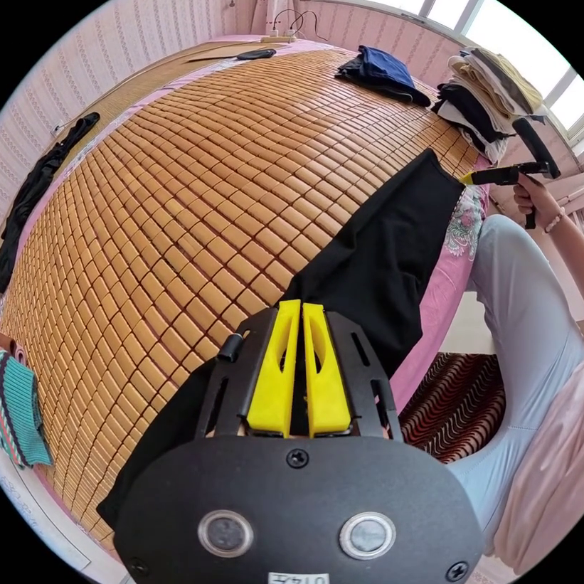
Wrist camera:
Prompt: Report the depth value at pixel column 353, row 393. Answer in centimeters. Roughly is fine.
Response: Roughly 7 centimeters.

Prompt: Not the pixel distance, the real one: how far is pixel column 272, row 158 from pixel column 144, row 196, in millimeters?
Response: Roughly 225 millimeters.

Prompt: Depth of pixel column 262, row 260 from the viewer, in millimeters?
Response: Roughly 241 millimeters.

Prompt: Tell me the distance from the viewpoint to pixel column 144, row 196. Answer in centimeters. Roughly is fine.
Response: Roughly 26 centimeters.

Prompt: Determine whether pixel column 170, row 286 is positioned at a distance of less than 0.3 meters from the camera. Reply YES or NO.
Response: YES.

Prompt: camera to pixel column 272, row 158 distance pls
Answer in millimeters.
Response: Roughly 290 millimeters.

